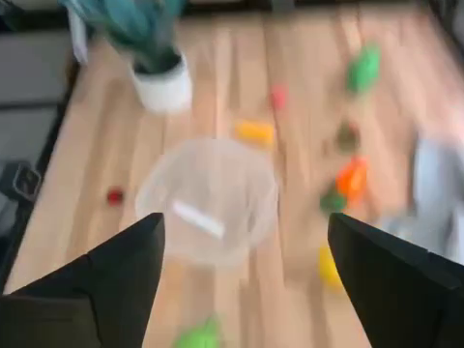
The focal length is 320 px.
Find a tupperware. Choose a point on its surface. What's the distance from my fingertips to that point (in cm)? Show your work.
Where the fingertips would meet: pixel (256, 227), depth: about 10.9 cm
Tupperware: pixel (207, 197), depth: about 45.7 cm
Ahead = object depth - fingertip depth = 45.7 - 10.9 = 34.8 cm
Right of the fingertips: about -3.7 cm
Down from the fingertips: about 1.7 cm
Total distance = sqrt(ahead^2 + right^2 + down^2) = sqrt(34.8^2 + (-3.7)^2 + 1.7^2) = 35.0 cm
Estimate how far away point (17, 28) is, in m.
0.712
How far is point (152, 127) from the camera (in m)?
0.535
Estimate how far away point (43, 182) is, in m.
0.491
